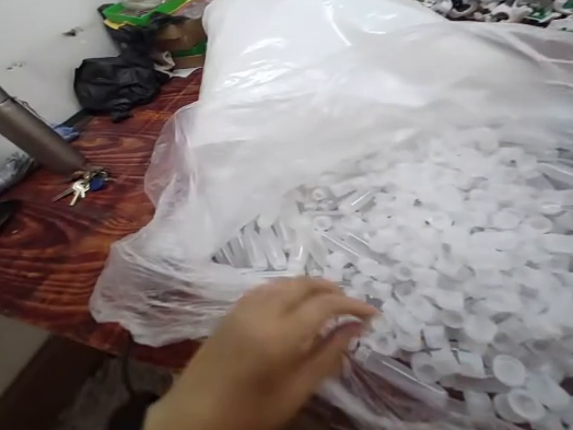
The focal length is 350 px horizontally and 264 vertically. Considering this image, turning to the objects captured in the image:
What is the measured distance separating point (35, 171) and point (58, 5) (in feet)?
1.688

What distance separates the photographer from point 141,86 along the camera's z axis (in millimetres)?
738

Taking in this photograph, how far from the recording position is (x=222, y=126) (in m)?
0.402

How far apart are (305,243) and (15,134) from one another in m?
0.541

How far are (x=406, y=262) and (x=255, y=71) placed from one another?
1.136ft

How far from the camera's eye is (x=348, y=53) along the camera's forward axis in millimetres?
372

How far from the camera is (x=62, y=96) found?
2.410 ft

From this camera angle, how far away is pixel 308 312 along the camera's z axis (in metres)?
0.250

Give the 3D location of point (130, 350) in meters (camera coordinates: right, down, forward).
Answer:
(-0.152, 0.166, 0.383)

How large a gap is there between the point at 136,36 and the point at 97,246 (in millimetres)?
662

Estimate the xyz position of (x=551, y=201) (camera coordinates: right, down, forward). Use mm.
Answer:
(245, -19, 339)

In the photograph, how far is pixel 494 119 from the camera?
0.381 meters

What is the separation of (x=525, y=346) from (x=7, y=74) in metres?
0.962

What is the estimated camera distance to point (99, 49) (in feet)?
2.552

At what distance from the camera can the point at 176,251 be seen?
343mm

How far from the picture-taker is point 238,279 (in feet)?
1.149

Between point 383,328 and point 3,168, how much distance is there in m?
0.734

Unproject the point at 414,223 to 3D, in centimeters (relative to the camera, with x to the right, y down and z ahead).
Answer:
(12.2, 0.7, 35.2)
